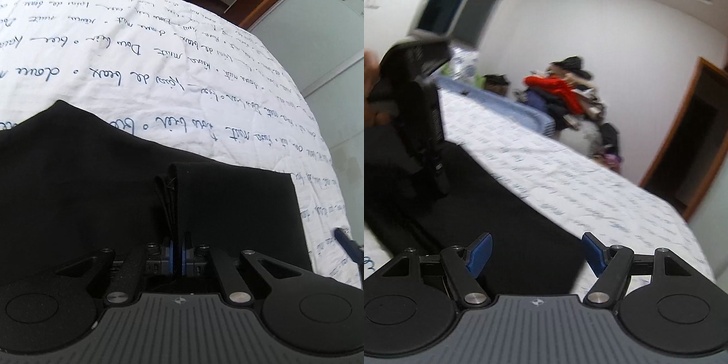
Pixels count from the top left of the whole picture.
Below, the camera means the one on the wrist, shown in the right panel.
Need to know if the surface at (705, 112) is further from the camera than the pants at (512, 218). Yes.
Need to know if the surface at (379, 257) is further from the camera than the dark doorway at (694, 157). No.
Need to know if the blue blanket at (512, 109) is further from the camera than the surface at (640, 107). No.
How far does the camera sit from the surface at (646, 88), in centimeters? Roughly 212.5 centimeters.
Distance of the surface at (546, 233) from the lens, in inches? Roughly 10.8 inches.
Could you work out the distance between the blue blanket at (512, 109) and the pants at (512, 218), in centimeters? Roughly 114.5 centimeters.
